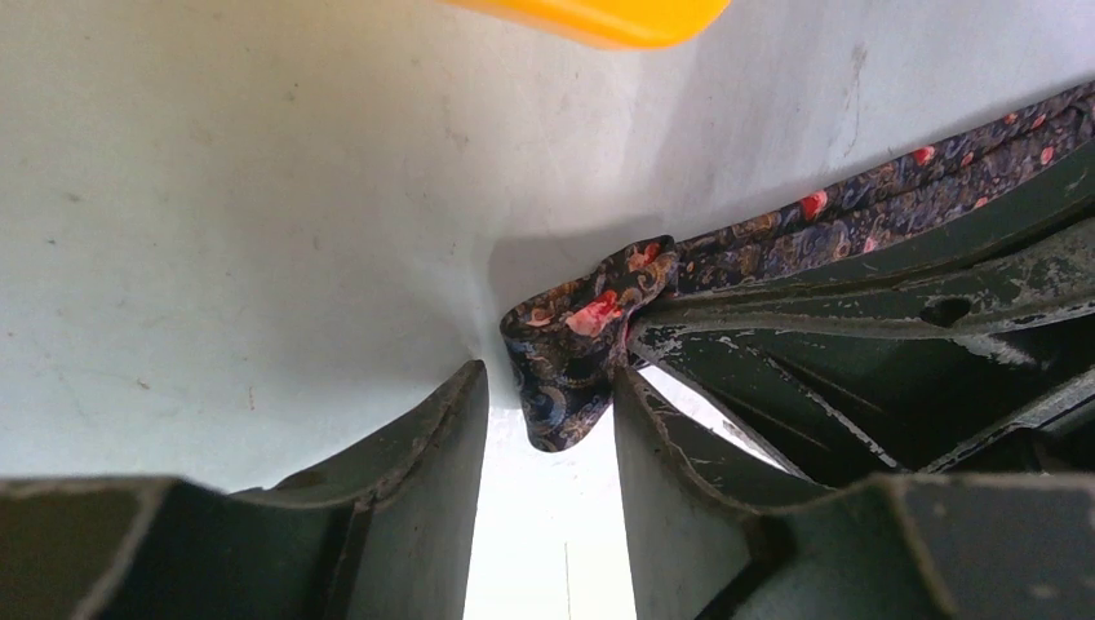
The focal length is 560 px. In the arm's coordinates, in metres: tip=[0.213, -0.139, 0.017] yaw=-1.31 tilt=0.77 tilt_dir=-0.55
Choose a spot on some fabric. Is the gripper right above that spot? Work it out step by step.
Fabric: at (564, 330)
Going straight down, the gripper lands at: (542, 377)
Error right in the image ~ 0.008 m
Error up in the image ~ 0.012 m
Image right, in the arm's axes = (cos(yaw), sin(yaw)) = (cos(-1.31), sin(-1.31)) = (0.258, -0.966)
Image up, in the arm's axes = (-sin(yaw), cos(yaw)) = (0.966, 0.258)
Move = error right * image right + error up * image up = 0.008 * (0.258, -0.966) + 0.012 * (0.966, 0.258) = (0.014, -0.005) m
Goal = tip + move = (0.213, -0.139) + (0.014, -0.005) = (0.227, -0.144) m
Length of the move = sqrt(0.014**2 + (-0.005)**2) = 0.015 m
Lined up (within 0.02 m)? 0.015 < 0.02, so yes
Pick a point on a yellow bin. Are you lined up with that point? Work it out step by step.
Yellow bin: at (614, 25)
Going straight down, the gripper lands at: (542, 377)
Error right in the image ~ -0.022 m (measured in the arm's xy plane; from this camera angle, the point appears right of the landing spot)
Error up in the image ~ 0.080 m
Image right, in the arm's axes = (cos(yaw), sin(yaw)) = (cos(-1.31), sin(-1.31)) = (0.258, -0.966)
Image up, in the arm's axes = (-sin(yaw), cos(yaw)) = (0.966, 0.258)
Move = error right * image right + error up * image up = -0.022 * (0.258, -0.966) + 0.080 * (0.966, 0.258) = (0.072, 0.042) m
Goal = tip + move = (0.213, -0.139) + (0.072, 0.042) = (0.285, -0.097) m
Length of the move = sqrt(0.072**2 + 0.042**2) = 0.083 m
Lined up (within 0.02 m)? 0.083 >= 0.02, so no
